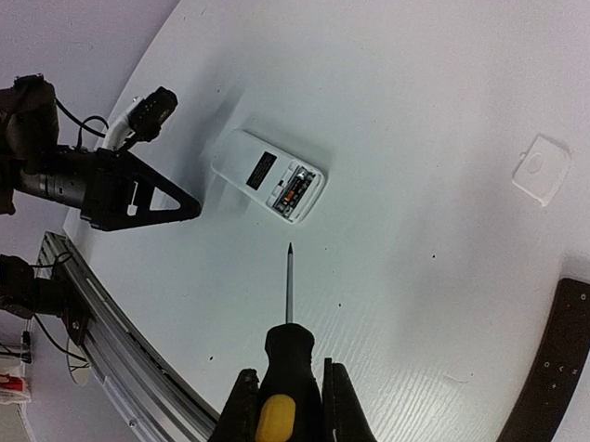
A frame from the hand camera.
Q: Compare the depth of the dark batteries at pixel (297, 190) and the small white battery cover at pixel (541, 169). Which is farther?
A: The dark batteries
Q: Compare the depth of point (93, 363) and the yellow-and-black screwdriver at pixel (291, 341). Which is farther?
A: Point (93, 363)
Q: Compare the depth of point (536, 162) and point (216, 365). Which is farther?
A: Point (216, 365)
